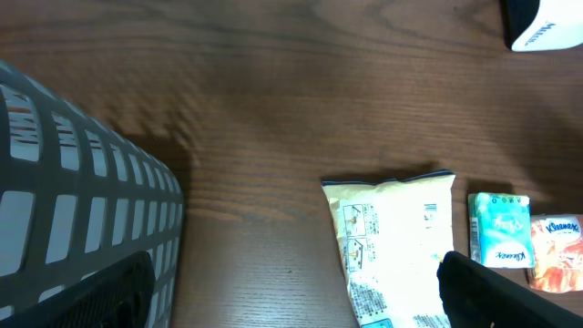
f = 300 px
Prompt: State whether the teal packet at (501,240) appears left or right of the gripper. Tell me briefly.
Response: Right.

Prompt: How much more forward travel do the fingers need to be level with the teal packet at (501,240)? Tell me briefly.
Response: Still 6.2 inches.

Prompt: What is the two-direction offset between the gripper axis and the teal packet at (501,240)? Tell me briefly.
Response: It's 8.1 inches to the right and 4.9 inches down.

